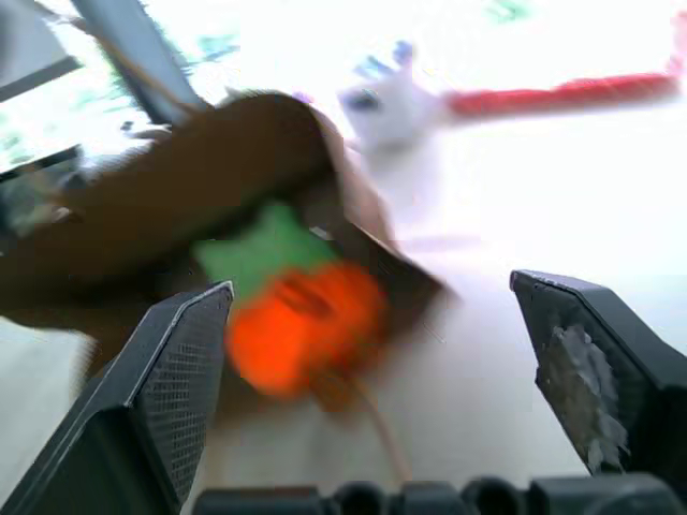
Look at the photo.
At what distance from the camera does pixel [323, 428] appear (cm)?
26.0 cm

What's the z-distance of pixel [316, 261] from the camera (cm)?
26.5 cm

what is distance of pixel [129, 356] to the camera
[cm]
6.8 cm

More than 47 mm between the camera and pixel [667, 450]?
yes

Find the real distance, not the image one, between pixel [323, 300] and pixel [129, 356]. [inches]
7.0 in

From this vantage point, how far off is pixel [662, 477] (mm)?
62 mm

